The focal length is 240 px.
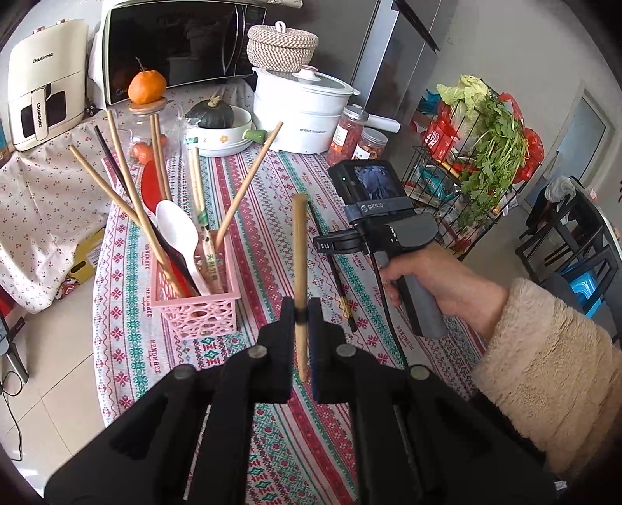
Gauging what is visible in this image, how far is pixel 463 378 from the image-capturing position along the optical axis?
0.25m

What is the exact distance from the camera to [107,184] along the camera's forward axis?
0.450ft

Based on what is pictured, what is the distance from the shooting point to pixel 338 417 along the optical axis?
209 mm

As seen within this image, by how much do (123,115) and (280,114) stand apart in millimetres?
398

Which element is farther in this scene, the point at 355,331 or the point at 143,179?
the point at 355,331

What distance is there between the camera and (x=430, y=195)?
0.57 meters

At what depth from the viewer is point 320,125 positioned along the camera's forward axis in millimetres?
468

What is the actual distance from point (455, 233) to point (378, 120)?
37.1cm

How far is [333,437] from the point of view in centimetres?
19.1

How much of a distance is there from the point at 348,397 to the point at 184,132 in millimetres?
517

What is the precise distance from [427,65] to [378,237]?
122.5 cm

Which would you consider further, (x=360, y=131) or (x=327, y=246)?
(x=360, y=131)

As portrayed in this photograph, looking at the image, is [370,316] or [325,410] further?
[370,316]

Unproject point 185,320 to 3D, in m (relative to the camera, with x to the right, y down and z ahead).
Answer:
(-0.107, 0.071, 0.197)

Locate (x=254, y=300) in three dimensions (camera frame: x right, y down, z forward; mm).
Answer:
(-57, 70, 287)

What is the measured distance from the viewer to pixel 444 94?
14.57 inches

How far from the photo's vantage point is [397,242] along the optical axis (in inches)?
7.63
